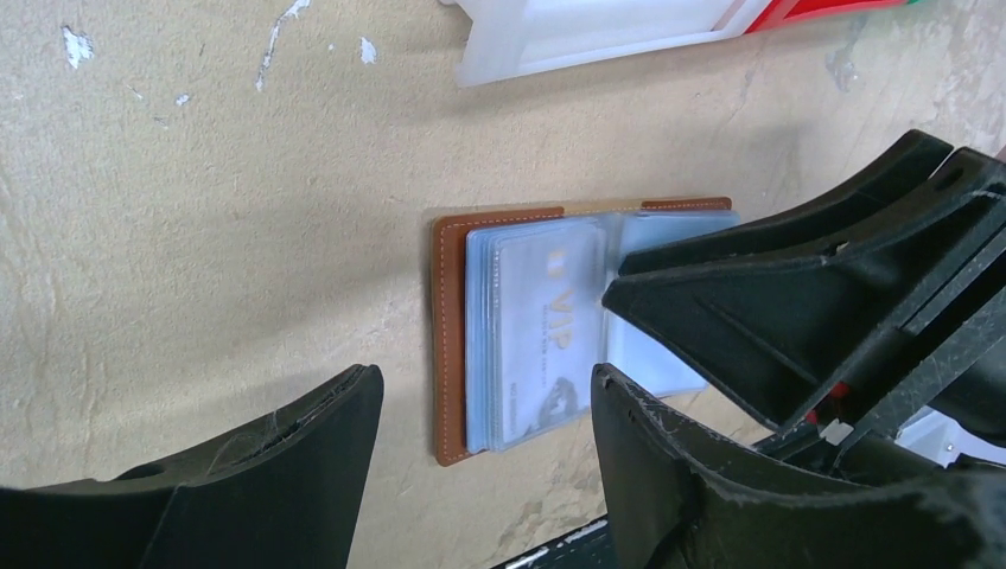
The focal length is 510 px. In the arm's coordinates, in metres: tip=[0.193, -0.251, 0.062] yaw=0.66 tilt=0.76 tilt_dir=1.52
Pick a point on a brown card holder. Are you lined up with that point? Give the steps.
Brown card holder: pixel (452, 225)
Going straight down, the gripper lands at: (415, 323)
Gap right in the picture ~ 0.014 m
Gap up in the picture ~ 0.036 m
Picture right, in the arm's axes = (cos(yaw), sin(yaw)) = (cos(0.66), sin(0.66)) = (0.790, 0.613)
Picture up, in the arm's axes = (-sin(yaw), cos(yaw)) = (-0.613, 0.790)
Move = gap right * picture right + gap up * picture up = 0.014 * (0.790, 0.613) + 0.036 * (-0.613, 0.790) = (-0.011, 0.037) m
Goal = tip + move = (0.193, -0.251) + (-0.011, 0.037) = (0.182, -0.214) m
Length of the move = sqrt((-0.011)**2 + 0.037**2) = 0.039 m
Lined up (within 0.02 m)? 0.039 >= 0.02, so no
